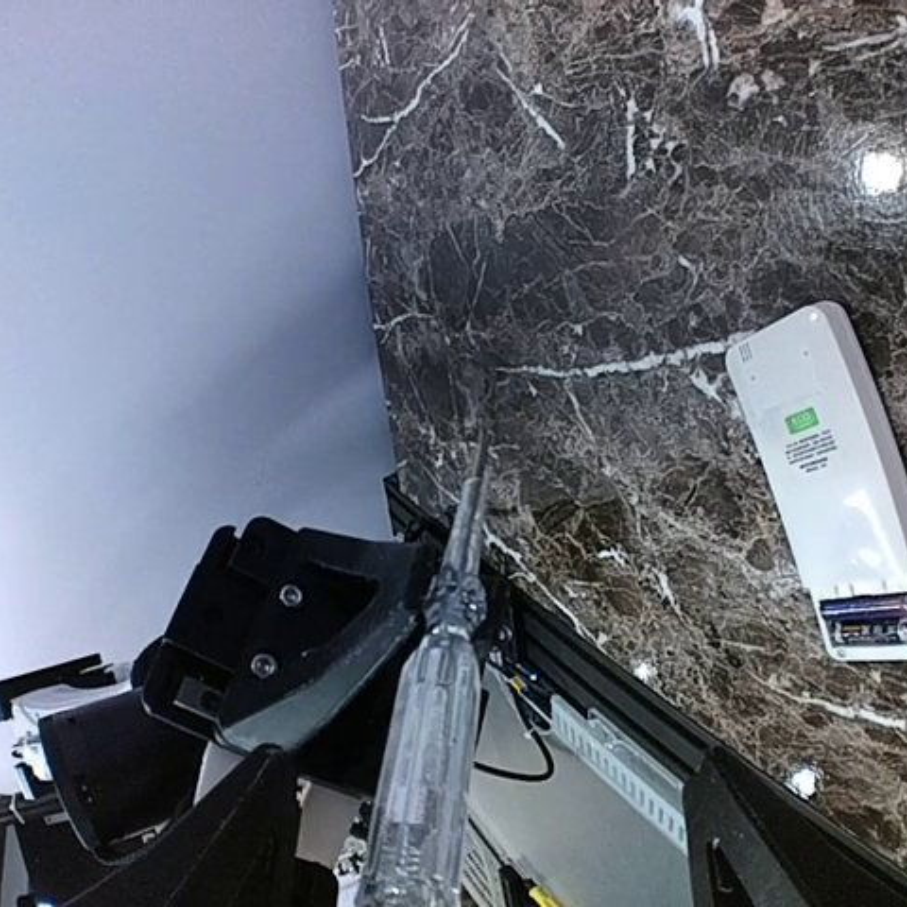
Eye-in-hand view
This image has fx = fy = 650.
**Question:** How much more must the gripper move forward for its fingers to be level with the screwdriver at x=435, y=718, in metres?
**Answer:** 0.007 metres

